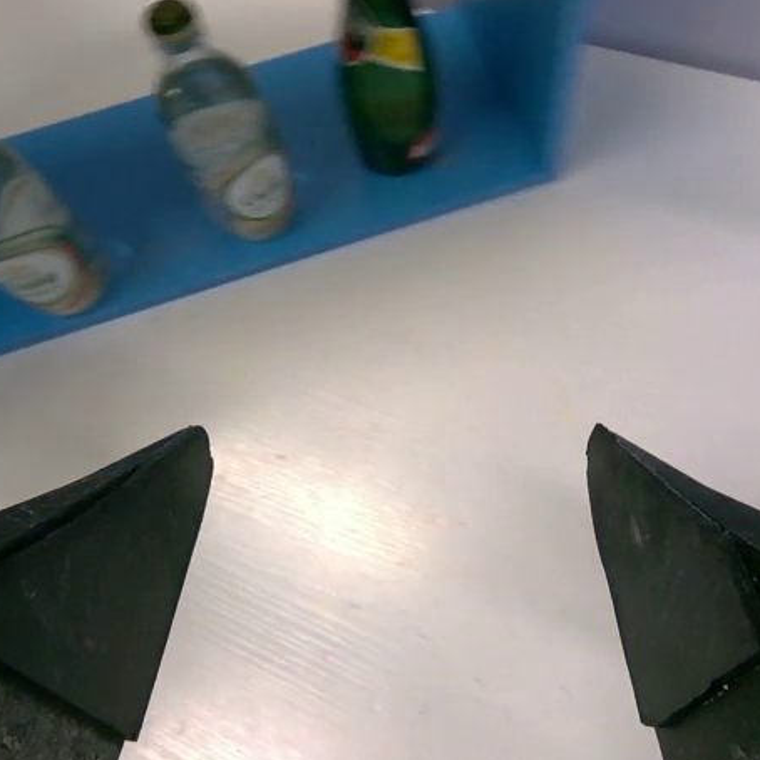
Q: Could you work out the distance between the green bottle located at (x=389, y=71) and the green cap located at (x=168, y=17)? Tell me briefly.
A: Straight line: 0.131 m.
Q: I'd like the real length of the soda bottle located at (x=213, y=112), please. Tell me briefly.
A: 0.158 m or so.
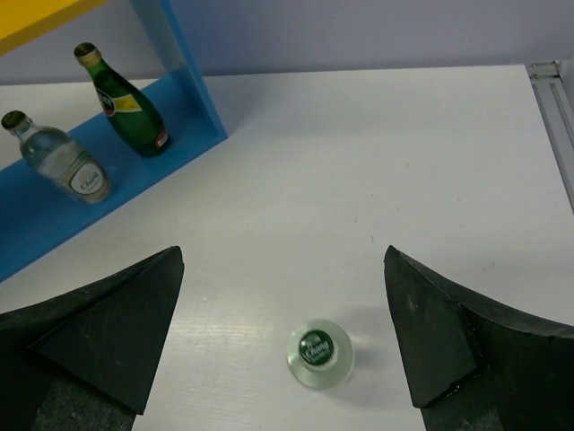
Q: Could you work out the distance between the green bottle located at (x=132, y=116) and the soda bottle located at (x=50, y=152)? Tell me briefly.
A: Straight line: 0.112 m.
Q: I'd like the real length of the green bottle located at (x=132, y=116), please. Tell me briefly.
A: 0.181 m or so.
